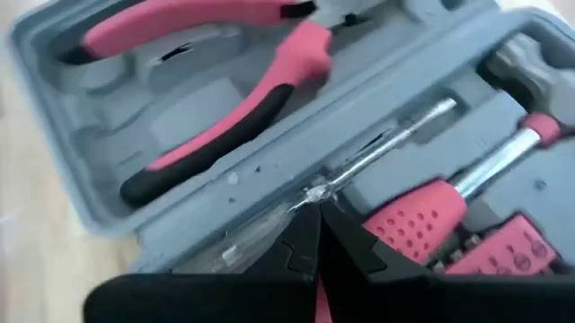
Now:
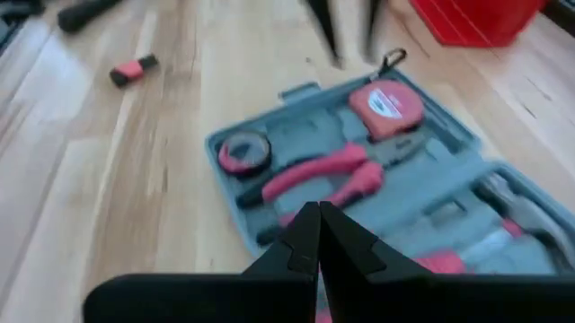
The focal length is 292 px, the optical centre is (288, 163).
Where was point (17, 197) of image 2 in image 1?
out of view
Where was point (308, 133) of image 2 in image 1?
out of view
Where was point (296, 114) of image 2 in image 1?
out of view
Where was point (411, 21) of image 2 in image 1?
out of view
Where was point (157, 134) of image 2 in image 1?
out of view
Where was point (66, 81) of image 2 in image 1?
out of view
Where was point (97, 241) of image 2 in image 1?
out of view
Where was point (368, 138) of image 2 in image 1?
out of view
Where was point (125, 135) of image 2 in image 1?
out of view
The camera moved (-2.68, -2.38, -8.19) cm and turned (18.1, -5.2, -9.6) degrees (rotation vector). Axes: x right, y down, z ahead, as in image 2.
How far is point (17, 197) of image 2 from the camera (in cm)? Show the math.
In image 1: out of view, so can't triangulate
Estimated depth ≈ 25.1 cm
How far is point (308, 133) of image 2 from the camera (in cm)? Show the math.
In image 1: out of view, so can't triangulate
Estimated depth ≈ 26.7 cm
